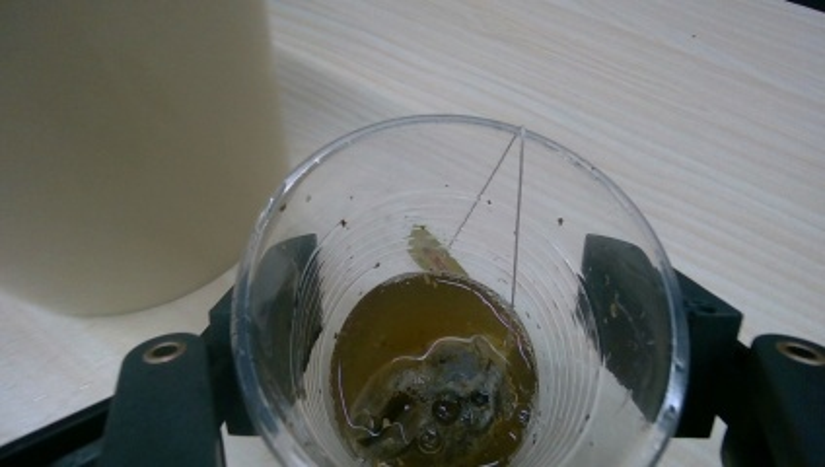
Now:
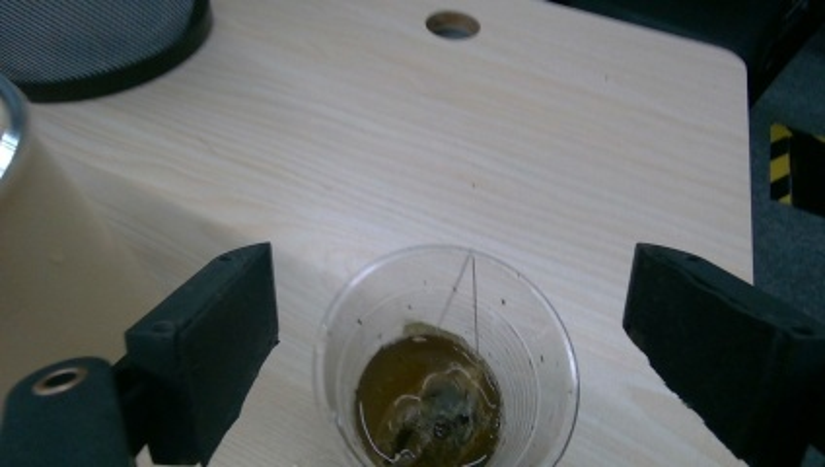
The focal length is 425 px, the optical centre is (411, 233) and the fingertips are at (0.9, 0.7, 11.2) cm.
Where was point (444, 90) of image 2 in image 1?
[502, 29]
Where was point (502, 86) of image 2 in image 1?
[568, 32]
